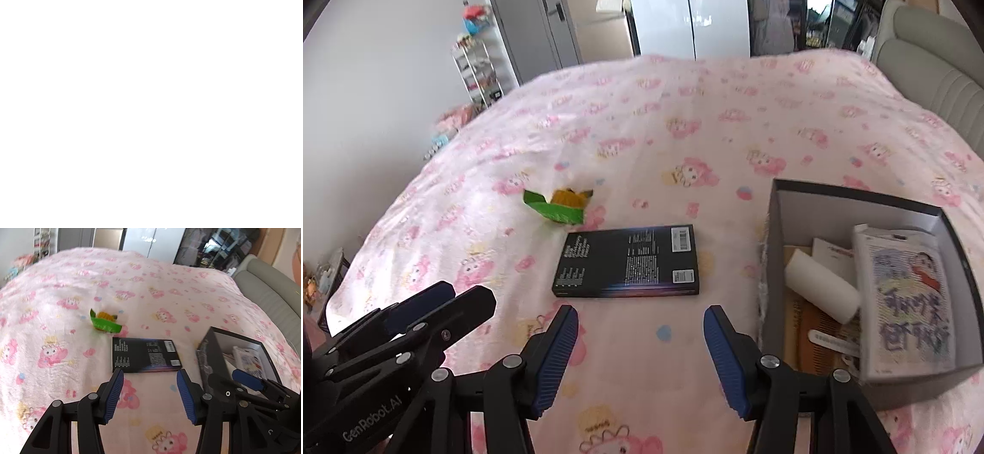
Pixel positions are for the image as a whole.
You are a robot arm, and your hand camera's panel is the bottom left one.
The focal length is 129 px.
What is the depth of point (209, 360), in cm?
32.8
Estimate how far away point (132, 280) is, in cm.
62.3
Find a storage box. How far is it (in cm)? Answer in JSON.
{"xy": [210, 348], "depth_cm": 33.3}
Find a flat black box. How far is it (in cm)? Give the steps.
Pixel: (146, 355)
Opposite edges: (111, 354), (179, 357)
Span in the image = √((179 − 111)² + (357 − 354)²) = 68 px
Real span ≈ 17.9 cm
Depth = focal length × real span ÷ span in the image = 129 × 17.9 ÷ 68 = 34.0 cm
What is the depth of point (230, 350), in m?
0.417
